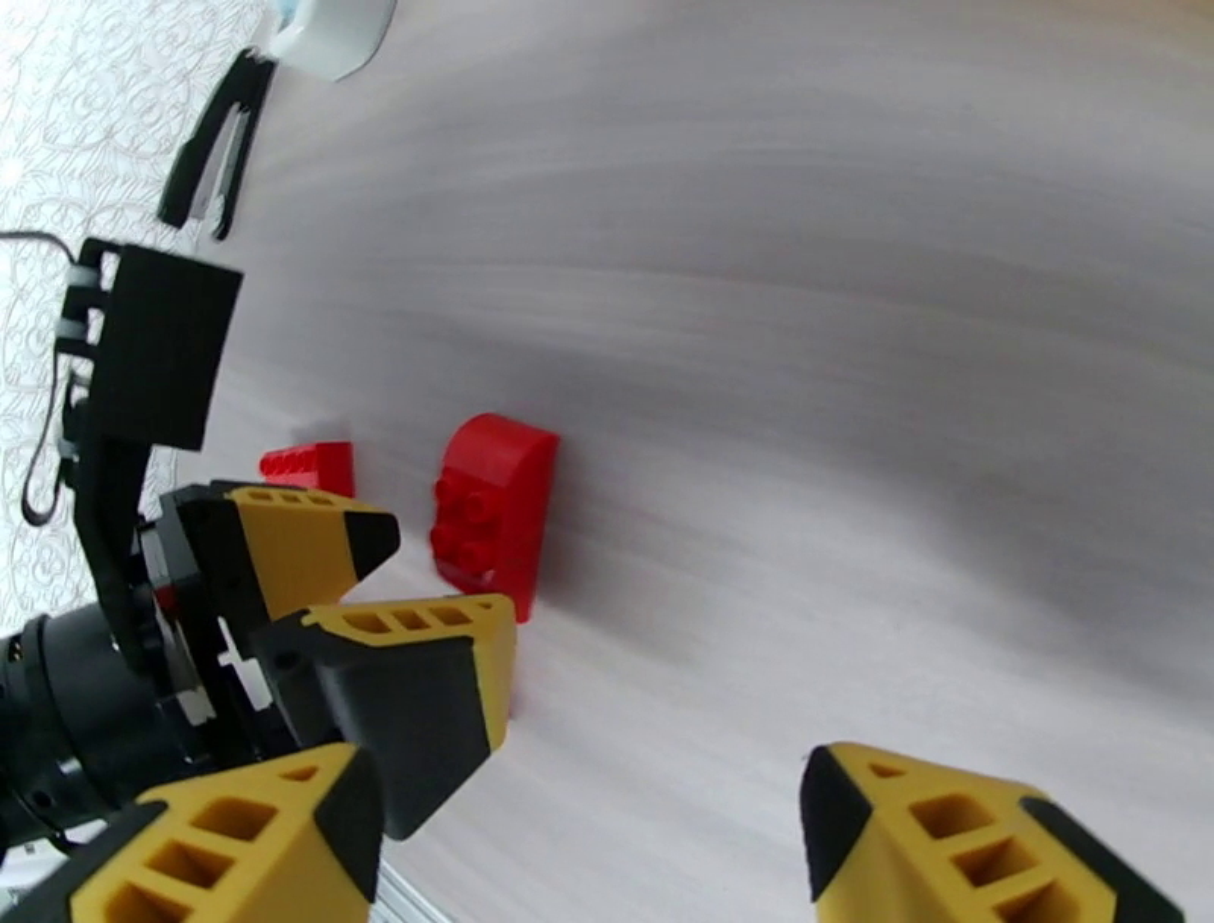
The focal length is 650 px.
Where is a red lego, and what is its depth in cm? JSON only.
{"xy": [495, 478], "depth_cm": 18.6}
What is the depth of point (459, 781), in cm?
14.2
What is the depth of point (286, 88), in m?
0.336
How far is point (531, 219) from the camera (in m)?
0.198
